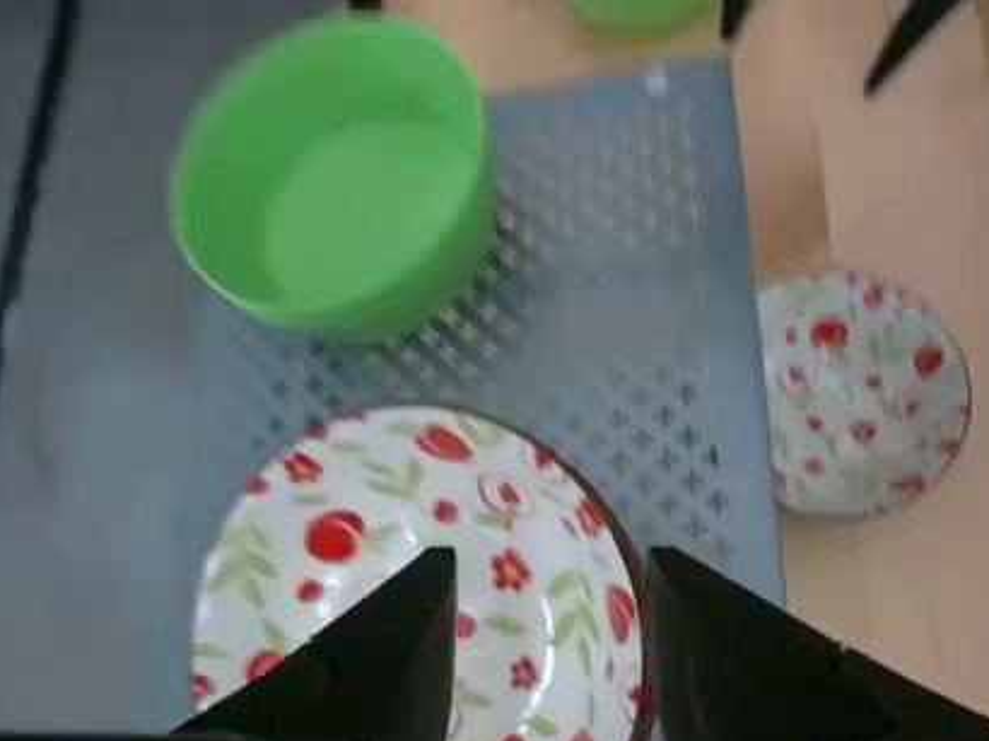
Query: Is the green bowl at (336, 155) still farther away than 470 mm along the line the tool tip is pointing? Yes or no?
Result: No
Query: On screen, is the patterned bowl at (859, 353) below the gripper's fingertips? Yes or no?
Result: No
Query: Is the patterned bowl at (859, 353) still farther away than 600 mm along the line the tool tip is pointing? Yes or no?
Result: No
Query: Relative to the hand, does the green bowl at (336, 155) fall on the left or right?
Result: left
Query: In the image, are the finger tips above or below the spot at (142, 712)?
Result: Above
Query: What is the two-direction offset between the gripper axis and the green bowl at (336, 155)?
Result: Left 73 mm, then up 57 mm
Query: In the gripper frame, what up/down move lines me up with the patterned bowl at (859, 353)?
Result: Down 38 mm
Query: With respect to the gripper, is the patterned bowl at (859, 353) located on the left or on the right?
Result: right
